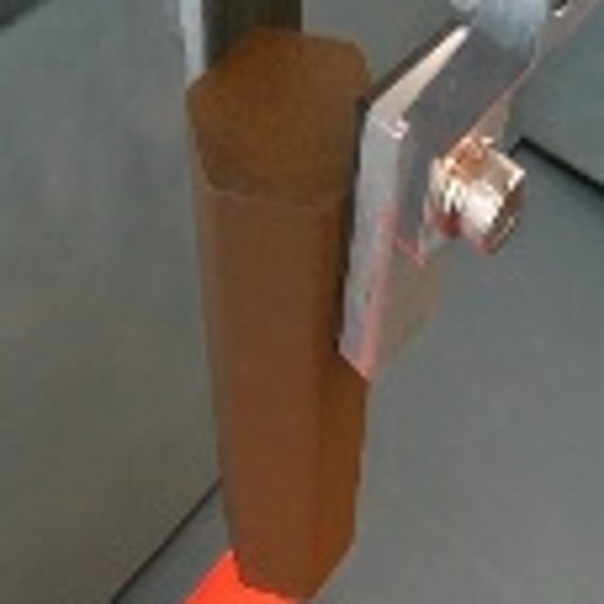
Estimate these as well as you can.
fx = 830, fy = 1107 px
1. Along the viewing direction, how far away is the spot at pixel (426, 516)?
45.4 cm.
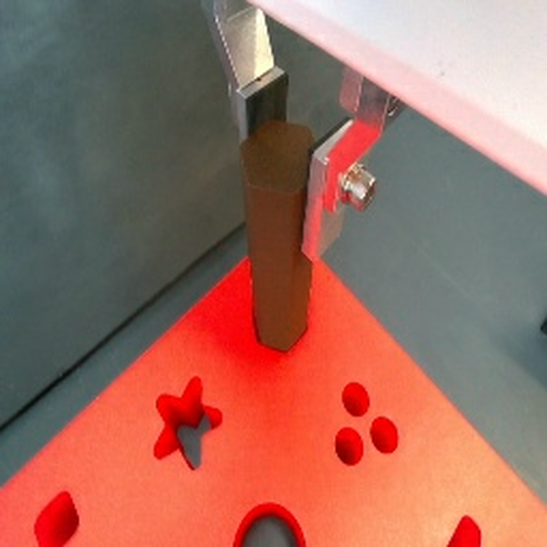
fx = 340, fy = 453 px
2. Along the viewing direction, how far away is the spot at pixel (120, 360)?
25.1 cm.
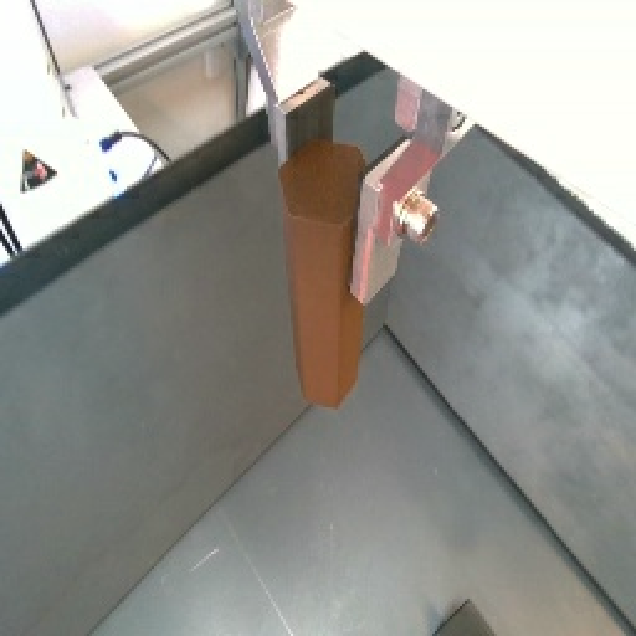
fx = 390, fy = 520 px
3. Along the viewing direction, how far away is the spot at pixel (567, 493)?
39.5 cm.
